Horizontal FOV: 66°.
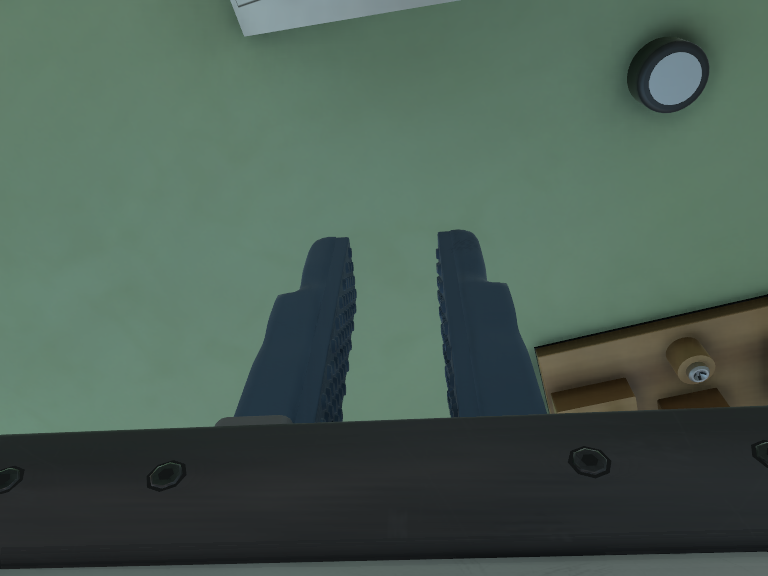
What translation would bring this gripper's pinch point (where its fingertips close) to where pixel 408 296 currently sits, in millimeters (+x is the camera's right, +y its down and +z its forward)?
(8, 10, 111)

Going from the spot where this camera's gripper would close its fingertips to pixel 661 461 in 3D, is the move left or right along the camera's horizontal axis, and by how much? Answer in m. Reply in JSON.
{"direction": "right", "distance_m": 0.029}

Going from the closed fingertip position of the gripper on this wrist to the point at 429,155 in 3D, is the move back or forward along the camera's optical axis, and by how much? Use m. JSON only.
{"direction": "forward", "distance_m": 0.078}

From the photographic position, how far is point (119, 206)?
0.257 m

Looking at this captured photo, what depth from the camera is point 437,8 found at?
0.705 ft

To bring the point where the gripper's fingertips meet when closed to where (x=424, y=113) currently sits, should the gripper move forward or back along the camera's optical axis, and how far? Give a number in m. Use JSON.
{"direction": "forward", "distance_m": 0.070}

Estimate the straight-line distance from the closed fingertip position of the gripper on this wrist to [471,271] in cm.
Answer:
3.2

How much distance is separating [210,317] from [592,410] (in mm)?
185

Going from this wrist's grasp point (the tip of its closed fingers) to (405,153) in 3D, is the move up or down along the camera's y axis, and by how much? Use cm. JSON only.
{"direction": "up", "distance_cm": 4.9}

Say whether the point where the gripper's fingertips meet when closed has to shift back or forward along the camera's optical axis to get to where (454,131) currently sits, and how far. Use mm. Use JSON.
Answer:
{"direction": "forward", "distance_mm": 73}

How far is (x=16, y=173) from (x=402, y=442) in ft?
0.809

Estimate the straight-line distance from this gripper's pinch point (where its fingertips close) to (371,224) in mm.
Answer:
97

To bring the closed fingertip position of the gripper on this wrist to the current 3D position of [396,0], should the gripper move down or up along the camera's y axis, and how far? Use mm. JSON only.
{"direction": "up", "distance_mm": 50}

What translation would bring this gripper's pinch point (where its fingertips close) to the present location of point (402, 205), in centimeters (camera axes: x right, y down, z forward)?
(0.5, -2.9, 8.9)

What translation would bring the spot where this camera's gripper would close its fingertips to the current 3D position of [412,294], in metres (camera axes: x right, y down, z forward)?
(0.010, 0.009, 0.111)

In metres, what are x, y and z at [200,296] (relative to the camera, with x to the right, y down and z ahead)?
(-0.086, 0.004, 0.279)

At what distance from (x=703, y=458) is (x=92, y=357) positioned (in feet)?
0.966

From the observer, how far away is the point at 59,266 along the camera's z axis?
27.3 cm

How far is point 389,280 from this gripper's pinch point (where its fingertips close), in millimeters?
107

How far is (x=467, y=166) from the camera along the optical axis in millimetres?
243
